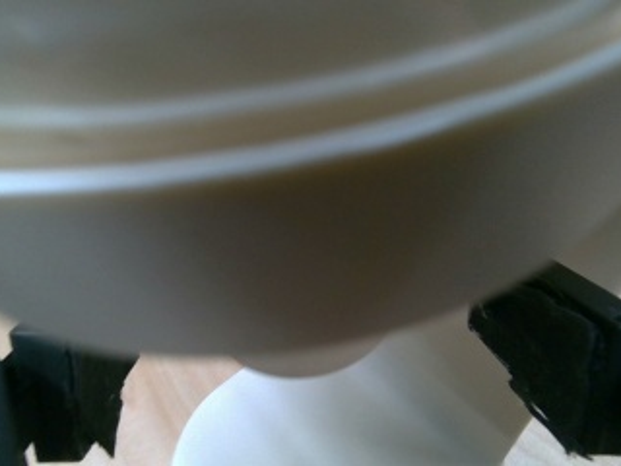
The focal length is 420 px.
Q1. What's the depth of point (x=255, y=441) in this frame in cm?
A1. 17.8 centimeters

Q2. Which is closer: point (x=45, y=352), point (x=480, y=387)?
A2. point (x=45, y=352)

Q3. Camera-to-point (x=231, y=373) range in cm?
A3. 21.3 centimeters

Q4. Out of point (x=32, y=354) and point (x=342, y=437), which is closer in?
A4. point (x=32, y=354)

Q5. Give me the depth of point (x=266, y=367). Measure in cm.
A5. 20.1 centimeters

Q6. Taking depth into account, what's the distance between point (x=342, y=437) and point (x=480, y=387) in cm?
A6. 7.1 centimeters

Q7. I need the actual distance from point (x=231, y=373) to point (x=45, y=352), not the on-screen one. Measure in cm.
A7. 16.0 centimeters

